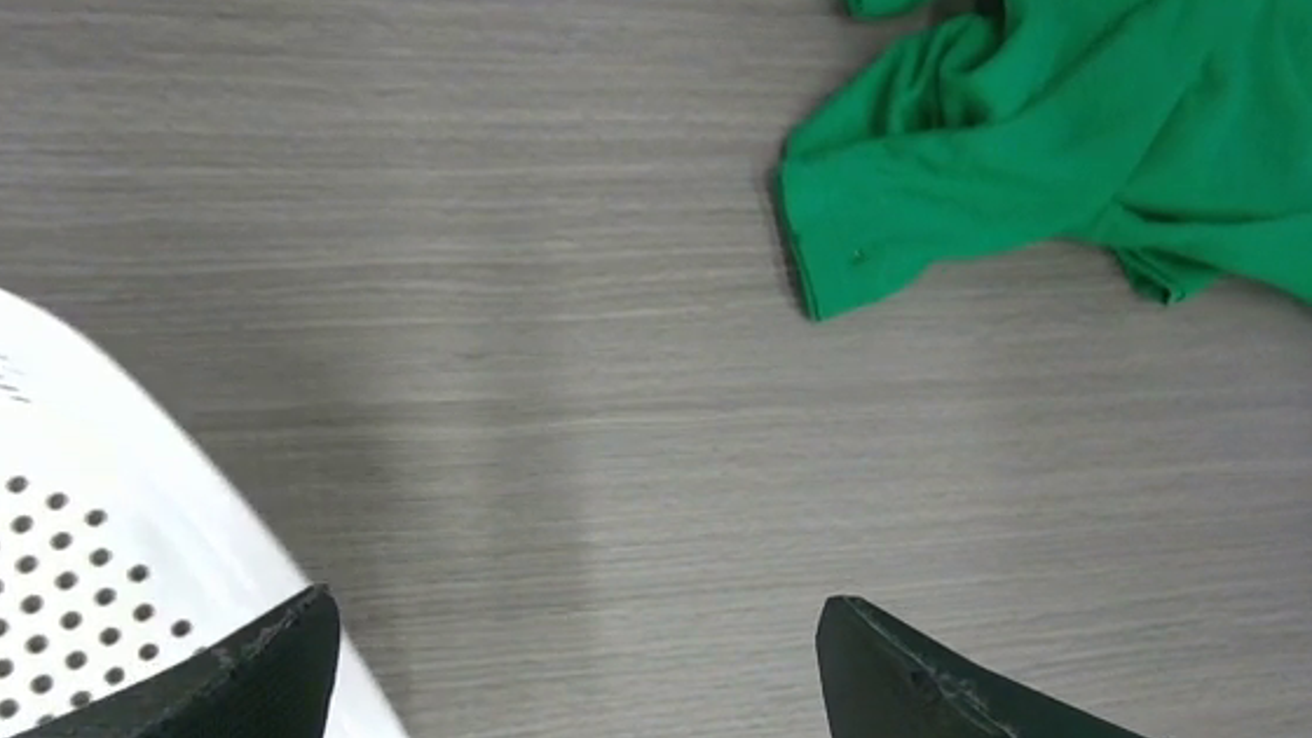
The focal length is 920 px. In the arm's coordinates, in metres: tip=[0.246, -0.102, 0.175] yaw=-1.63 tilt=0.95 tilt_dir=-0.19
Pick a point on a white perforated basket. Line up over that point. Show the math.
White perforated basket: at (55, 547)
Where the gripper would land: (504, 585)
Gap right in the picture ≈ -0.138 m
Gap up in the picture ≈ 0.013 m
Picture right, in the arm's axes = (cos(yaw), sin(yaw)) = (cos(-1.63), sin(-1.63)) = (-0.059, -0.998)
Picture up, in the arm's axes = (-sin(yaw), cos(yaw)) = (0.998, -0.059)
Move = gap right × picture right + gap up × picture up = -0.138 × (-0.059, -0.998) + 0.013 × (0.998, -0.059) = (0.021, 0.137) m
Goal = tip + move = (0.246, -0.102) + (0.021, 0.137) = (0.267, 0.035) m
Distance to move = √(0.021² + 0.137²) = 0.139 m
Lined up before moving (within 0.02 m)? 0.139 ≥ 0.02, so no
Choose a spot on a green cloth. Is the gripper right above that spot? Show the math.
Green cloth: at (1153, 108)
Where the gripper would land: (504, 585)
Gap right in the picture ≈ 0.222 m
Gap up in the picture ≈ 0.164 m
Picture right, in the arm's axes = (cos(yaw), sin(yaw)) = (cos(-1.63), sin(-1.63)) = (-0.059, -0.998)
Picture up, in the arm's axes = (-sin(yaw), cos(yaw)) = (0.998, -0.059)
Move = gap right × picture right + gap up × picture up = 0.222 × (-0.059, -0.998) + 0.164 × (0.998, -0.059) = (0.151, -0.231) m
Goal = tip + move = (0.246, -0.102) + (0.151, -0.231) = (0.397, -0.333) m
Distance to move = √(0.151² + (-0.231)²) = 0.276 m
Lined up (within 0.02 m)? 0.276 ≥ 0.02, so no
